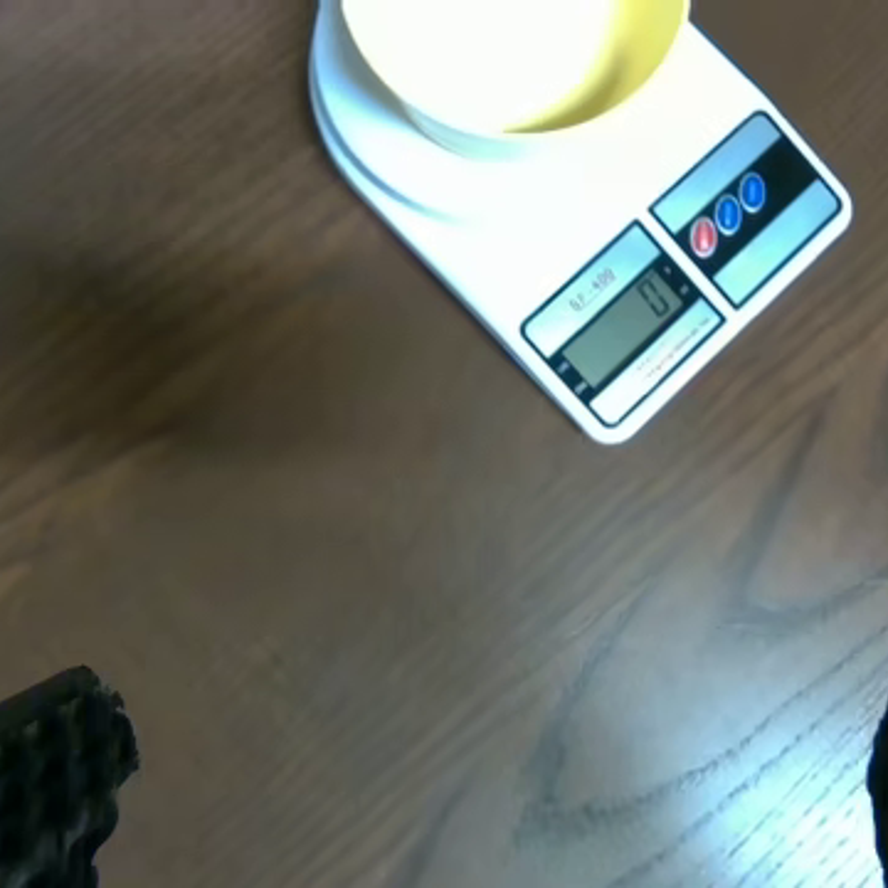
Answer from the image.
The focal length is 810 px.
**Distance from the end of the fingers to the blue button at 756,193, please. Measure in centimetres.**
29.1cm in a straight line.

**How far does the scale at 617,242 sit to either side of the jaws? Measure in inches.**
1.7in to the right, more or less.

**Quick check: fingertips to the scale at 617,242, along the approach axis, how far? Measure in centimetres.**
Around 25.4cm forward.

